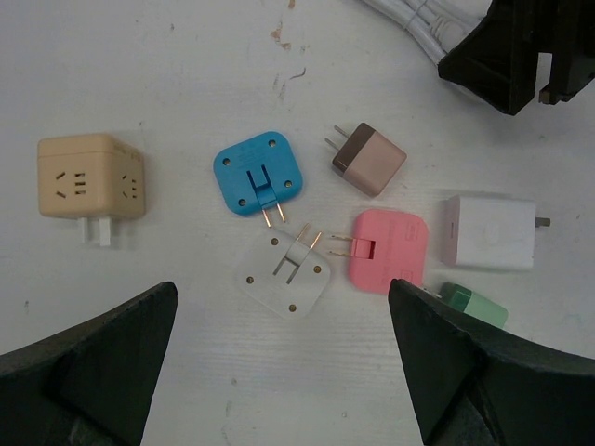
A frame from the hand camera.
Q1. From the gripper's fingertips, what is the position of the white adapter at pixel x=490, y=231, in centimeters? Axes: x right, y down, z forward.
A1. (14.3, -2.0, 11.3)

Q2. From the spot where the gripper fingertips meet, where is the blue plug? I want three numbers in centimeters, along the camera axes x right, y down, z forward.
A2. (-2.9, -6.8, 13.9)

